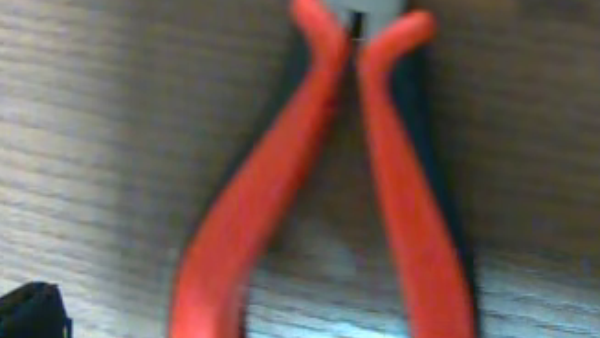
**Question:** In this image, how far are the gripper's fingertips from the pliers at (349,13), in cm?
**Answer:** approx. 4.9 centimeters

